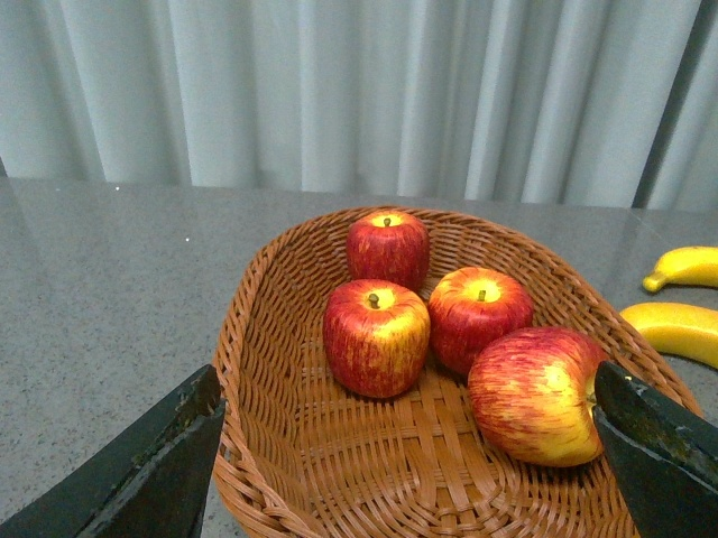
Give me the direct distance from the point at (309,408) to the point at (466,447). Report lengths in millimetres. -> Roughly 97 millimetres.
Compute the depth of the point at (466,447) in camera coordinates. Report lengths in millimetres. -> Roughly 256 millimetres.
which of the point at (488,228) and the point at (342,367) does the camera see from farther away -> The point at (488,228).
